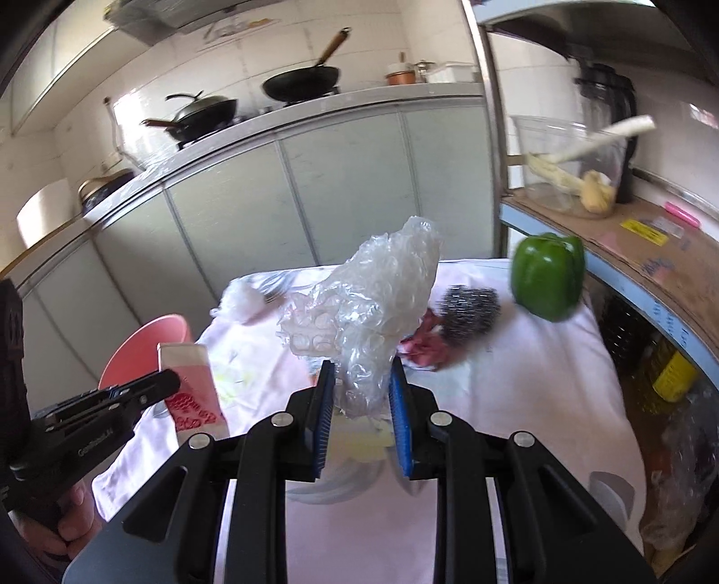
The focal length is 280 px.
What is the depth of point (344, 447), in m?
0.199
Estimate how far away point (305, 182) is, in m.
0.785
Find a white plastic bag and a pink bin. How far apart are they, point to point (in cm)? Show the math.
White plastic bag: at (353, 319), depth ≈ 11.3 cm
Pink bin: at (135, 360), depth ≈ 39.3 cm
Gap across the image ≈ 44.7 cm
Depth gap = 39.3 - 11.3 = 28.0 cm
Distance = √(gap across the image² + depth gap²) = √(44.7² + 28.0²) = 52.7 cm
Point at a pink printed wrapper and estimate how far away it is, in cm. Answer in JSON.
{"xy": [193, 408], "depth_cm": 16.4}
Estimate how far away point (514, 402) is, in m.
0.192
